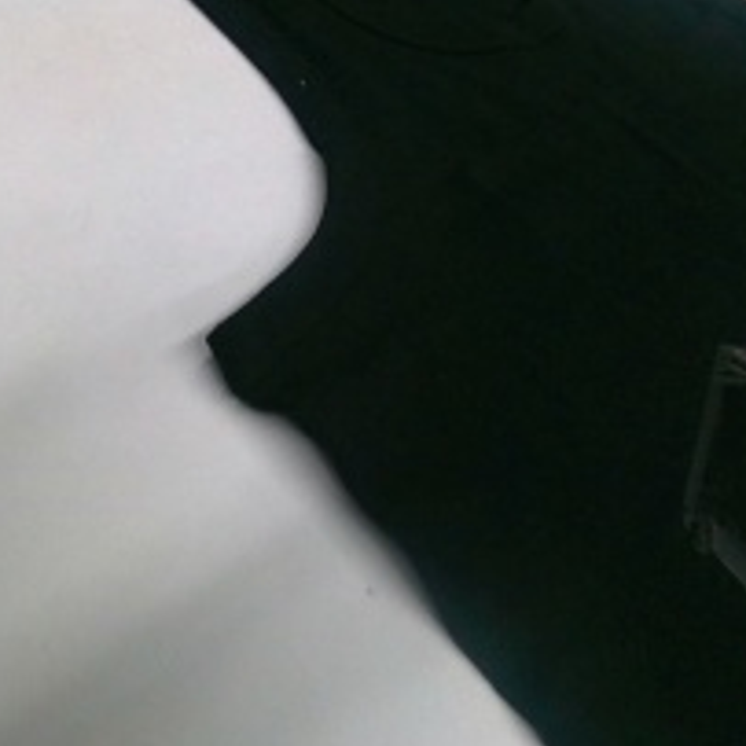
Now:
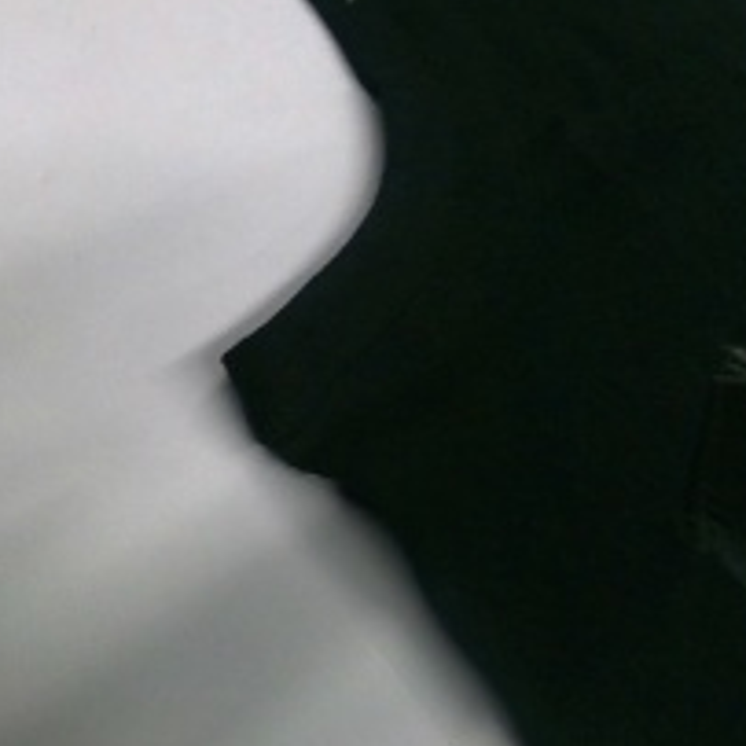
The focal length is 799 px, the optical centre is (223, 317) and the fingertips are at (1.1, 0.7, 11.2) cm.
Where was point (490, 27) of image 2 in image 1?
[413, 96]
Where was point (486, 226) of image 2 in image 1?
[402, 244]
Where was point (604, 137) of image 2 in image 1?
[501, 174]
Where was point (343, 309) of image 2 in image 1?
[291, 305]
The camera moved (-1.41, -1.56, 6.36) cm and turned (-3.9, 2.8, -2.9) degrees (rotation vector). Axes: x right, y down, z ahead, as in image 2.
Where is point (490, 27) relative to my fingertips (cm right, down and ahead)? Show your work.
In image 1: (413, 96)
Lens distortion: small
Corrected for the turn = (413, 96) rotated by (3.9, -2.8, 2.9) degrees = (388, 48)
Parallax in x = 388 - 490 = -102 px
Pixels from centre = 388 - 223 = 165 px
Depth = (focal length * move right - pixels from centre * move ahead) / parallax = (799 * (-1.41) - 165 * 6.36) / (-102) = (-1126.59 - 1049.4) / (-102) = -2175.99 / (-102) = 21.3 cm
Right of the camera = (x - centre x) * depth / focal length = (490 - 223) * 21.3 / 799 = 7.1 cm
Down from the camera = (y - centre y) * depth / focal length = (27 - 317) * 21.3 / 799 = -7.7 cm
From the fingertips = (right, down, depth) - fingertips = (7.1, -7.7, 21.3) - (1.1, 0.7, 11.2) = (6.0, -8.4, 10.1) cm
Would closing now pinch that exact spot? no
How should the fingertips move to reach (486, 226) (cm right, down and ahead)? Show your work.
In image 1: (402, 244)
Lens distortion: small
Corrected for the turn = (402, 244) rotated by (3.9, -2.8, 2.9) degrees = (368, 198)
Parallax in x = 368 - 486 = -118 px
Pixels from centre = 368 - 223 = 145 px
Depth = (focal length * move right - pixels from centre * move ahead) / parallax = (799 * (-1.41) - 145 * 6.36) / (-118) = (-1126.59 - 922.2) / (-118) = -2048.79 / (-118) = 17.4 cm
Right of the camera = (x - centre x) * depth / focal length = (486 - 223) * 17.4 / 799 = 5.7 cm
Down from the camera = (y - centre y) * depth / focal length = (226 - 317) * 17.4 / 799 = -2.0 cm
From the fingertips = (right, down, depth) - fingertips = (5.7, -2.0, 17.4) - (1.1, 0.7, 11.2) = (4.6, -2.7, 6.2) cm
Would closing now pinch that exact spot? no
